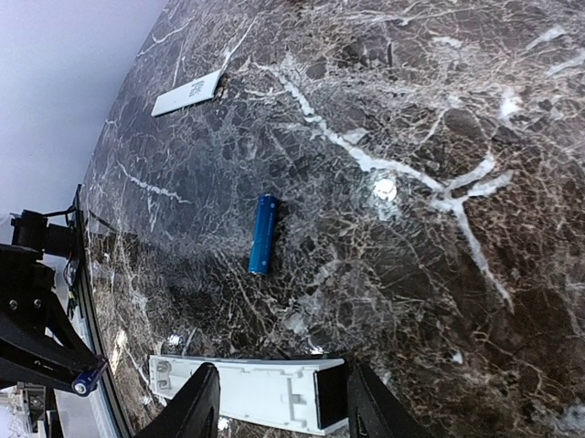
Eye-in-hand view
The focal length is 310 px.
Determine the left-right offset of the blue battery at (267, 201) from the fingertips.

left 1.0 cm

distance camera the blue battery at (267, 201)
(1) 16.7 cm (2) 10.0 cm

(1) 16.7 cm

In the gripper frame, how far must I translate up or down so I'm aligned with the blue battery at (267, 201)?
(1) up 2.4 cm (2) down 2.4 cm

(1) up 2.4 cm

